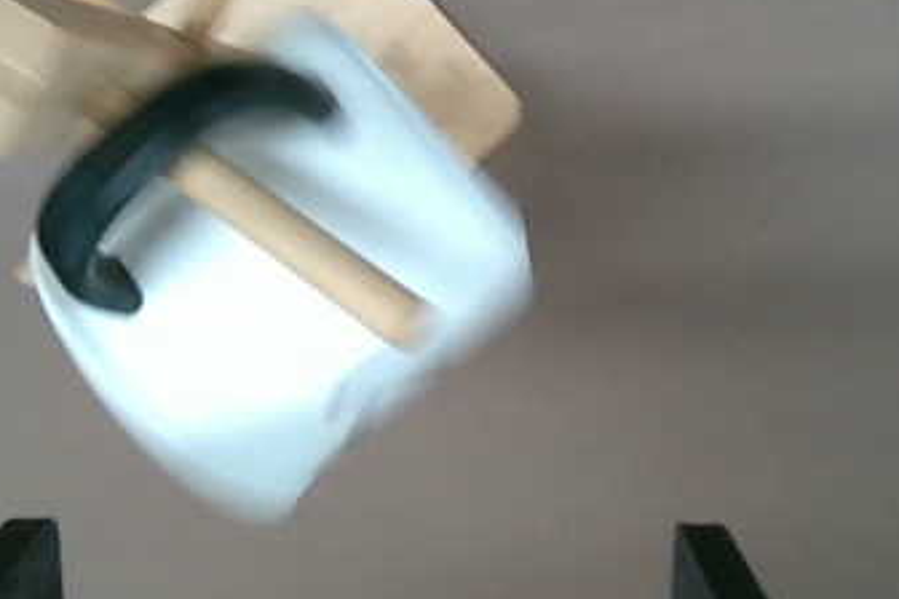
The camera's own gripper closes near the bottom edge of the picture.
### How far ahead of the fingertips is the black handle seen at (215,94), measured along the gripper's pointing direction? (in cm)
The forward distance from the fingertips along the approach axis to the black handle seen at (215,94) is 4.1 cm.

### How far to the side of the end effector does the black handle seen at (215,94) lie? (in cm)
The TCP must translate sideways to align with the black handle seen at (215,94), by 3.2 cm left.

